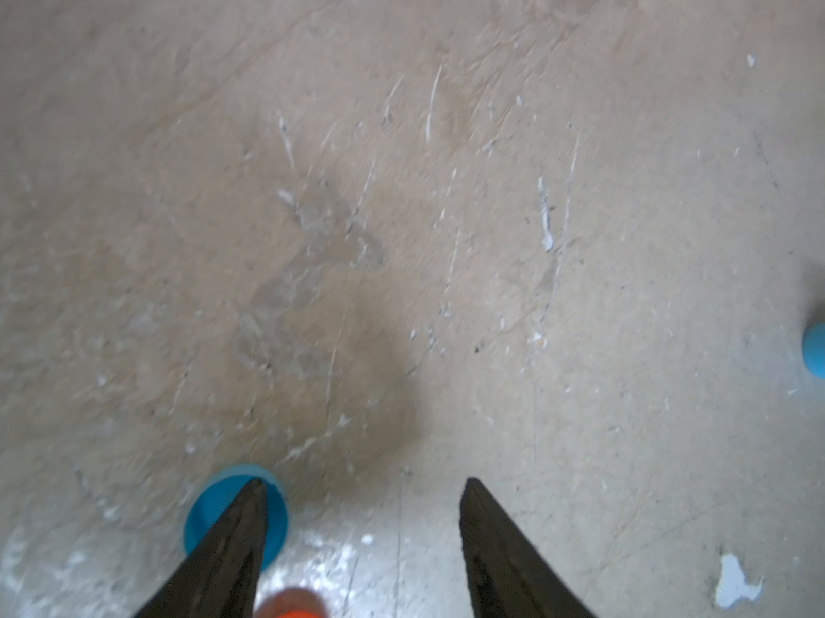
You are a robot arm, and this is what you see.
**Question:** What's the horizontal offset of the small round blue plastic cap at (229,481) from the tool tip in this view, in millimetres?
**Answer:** 38 to the left

